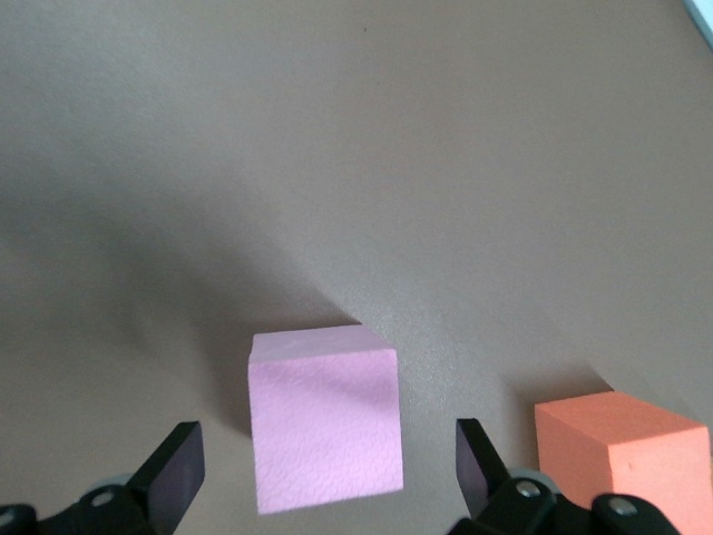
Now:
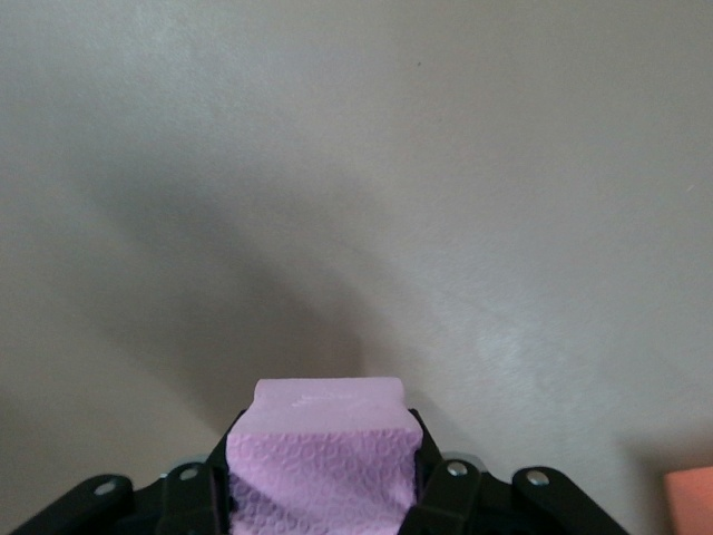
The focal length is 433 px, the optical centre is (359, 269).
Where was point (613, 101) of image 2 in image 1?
[514, 94]
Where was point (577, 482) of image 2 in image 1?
[469, 411]
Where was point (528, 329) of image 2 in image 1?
[437, 277]
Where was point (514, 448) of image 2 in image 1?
[419, 381]
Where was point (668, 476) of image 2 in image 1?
[537, 406]
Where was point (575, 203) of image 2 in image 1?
[481, 174]
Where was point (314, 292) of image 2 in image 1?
[249, 228]
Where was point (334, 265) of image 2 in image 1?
[270, 205]
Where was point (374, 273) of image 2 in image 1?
[307, 216]
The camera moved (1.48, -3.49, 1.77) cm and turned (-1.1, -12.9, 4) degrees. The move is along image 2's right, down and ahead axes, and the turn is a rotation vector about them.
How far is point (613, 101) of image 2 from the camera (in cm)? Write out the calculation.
In image 1: (514, 94)
Lens distortion: small
Without the rotation = (514, 94) rotated by (1.1, 12.9, -4) degrees = (623, 48)
Shift in y = 48 - 101 = -53 px
Pixels from centre = 48 - 269 = -221 px
Depth = (focal length × move down - pixels from centre × move ahead) / shift = (433 × (-3.49) - (-221) × 1.77) / (-53) = (-1511.17 - (-391.17)) / (-53) = -1120 / (-53) = 21.1 cm
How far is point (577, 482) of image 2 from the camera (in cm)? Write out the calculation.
In image 1: (469, 411)
Lens distortion: small
Without the rotation = (469, 411) rotated by (1.1, 12.9, -4) degrees = (591, 402)
Shift in y = 402 - 482 = -80 px
Pixels from centre = 402 - 269 = 133 px
Depth = (focal length × move down - pixels from centre × move ahead) / shift = (433 × (-3.49) - 133 × 1.77) / (-80) = (-1511.17 - 235.41) / (-80) = -1746.58 / (-80) = 21.8 cm
